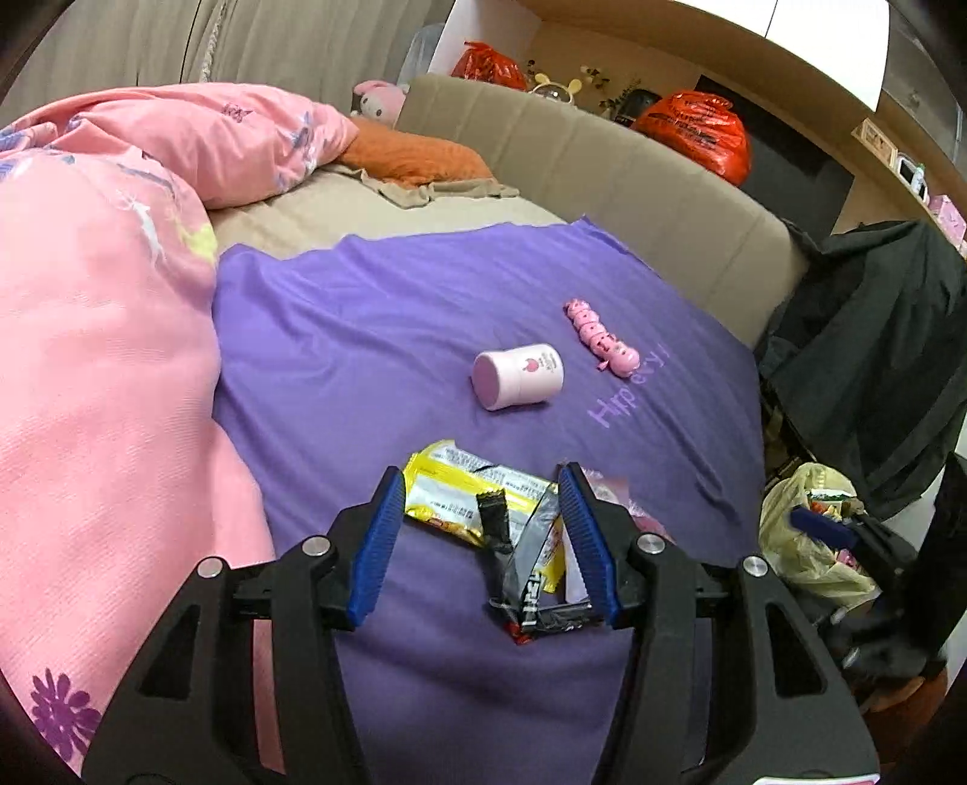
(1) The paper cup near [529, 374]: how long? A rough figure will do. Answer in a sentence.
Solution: In the real world, the longest dimension of the paper cup near [529, 374] is about 3 inches.
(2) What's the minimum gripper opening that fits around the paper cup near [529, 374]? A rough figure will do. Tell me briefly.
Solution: The paper cup near [529, 374] is approximately 2 inches in width.
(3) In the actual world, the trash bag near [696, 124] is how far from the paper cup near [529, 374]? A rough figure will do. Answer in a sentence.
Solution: The segment joining the trash bag near [696, 124] and the paper cup near [529, 374] has a length of 39 inches.
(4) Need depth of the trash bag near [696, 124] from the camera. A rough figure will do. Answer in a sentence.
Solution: From where the picture was taken, the trash bag near [696, 124] is about 27 inches away.
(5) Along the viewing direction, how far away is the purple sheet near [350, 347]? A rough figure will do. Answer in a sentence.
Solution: Looking through the camera, the purple sheet near [350, 347] is about 12 inches away.
